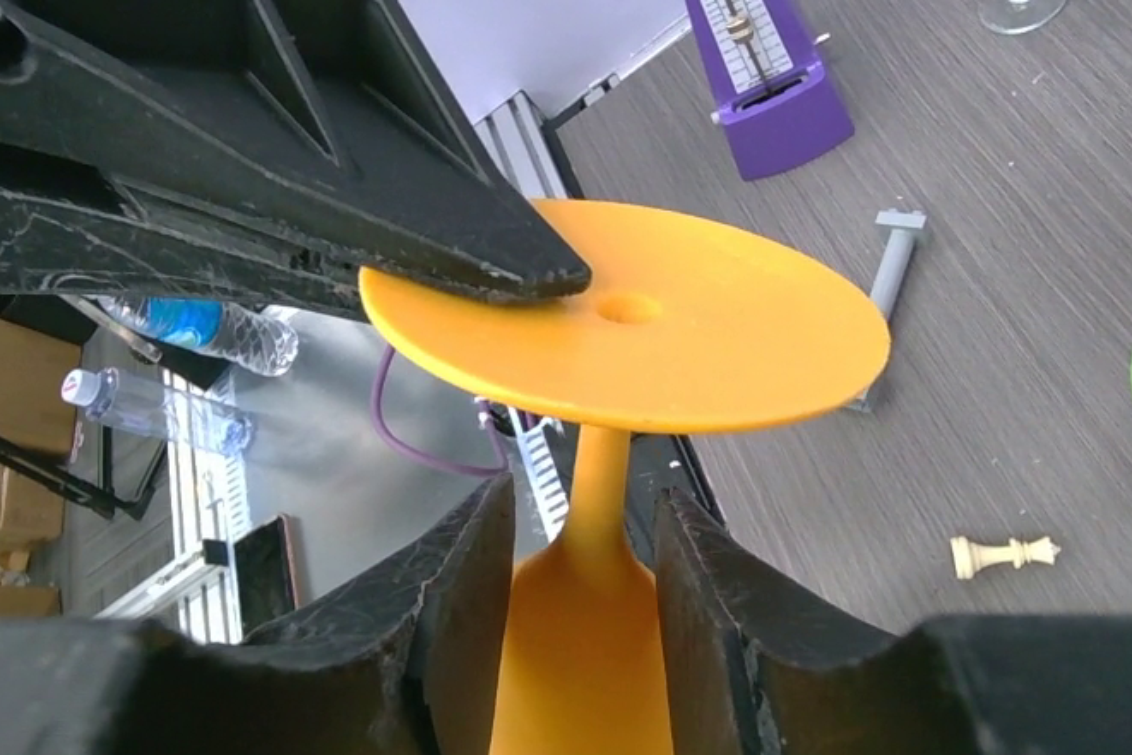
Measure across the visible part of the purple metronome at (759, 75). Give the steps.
Real size ≈ 7.7 cm
Endpoints: (714, 96), (815, 50)
Size in the image = sqrt((815 - 714)^2 + (96 - 50)^2) = 111 px
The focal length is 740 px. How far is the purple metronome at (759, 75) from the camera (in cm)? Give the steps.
Depth = focal length * real size / size in the image = 740 * 7.7 / 111 = 51.3 cm
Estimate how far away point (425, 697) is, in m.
0.073
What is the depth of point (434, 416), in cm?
70.1
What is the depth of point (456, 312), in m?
0.100
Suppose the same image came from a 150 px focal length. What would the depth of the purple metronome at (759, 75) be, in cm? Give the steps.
Depth = focal length * real size / size in the image = 150 * 7.7 / 111 = 10.4 cm
